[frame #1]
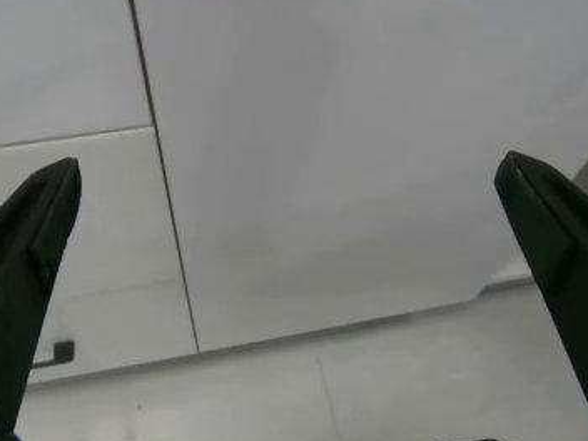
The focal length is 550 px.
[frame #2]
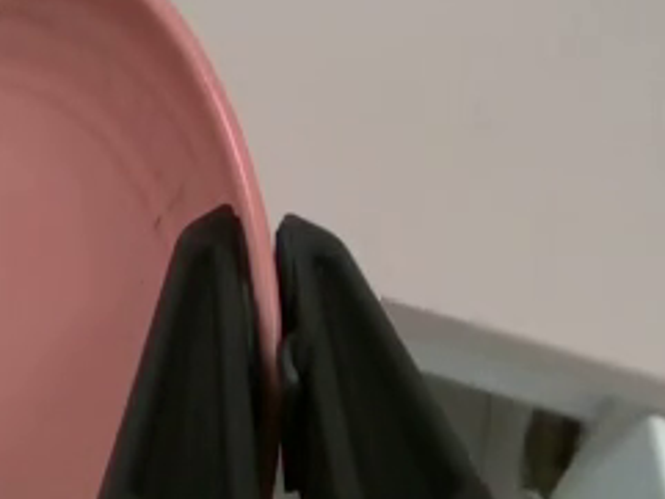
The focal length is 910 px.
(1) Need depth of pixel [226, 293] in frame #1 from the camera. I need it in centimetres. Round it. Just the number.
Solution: 56
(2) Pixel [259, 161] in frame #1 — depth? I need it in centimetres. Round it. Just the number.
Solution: 40
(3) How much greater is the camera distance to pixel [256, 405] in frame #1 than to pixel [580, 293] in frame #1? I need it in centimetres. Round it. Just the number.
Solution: 66
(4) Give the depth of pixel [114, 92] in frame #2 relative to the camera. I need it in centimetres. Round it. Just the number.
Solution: 14
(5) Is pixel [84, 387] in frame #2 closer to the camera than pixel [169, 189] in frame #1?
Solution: Yes.
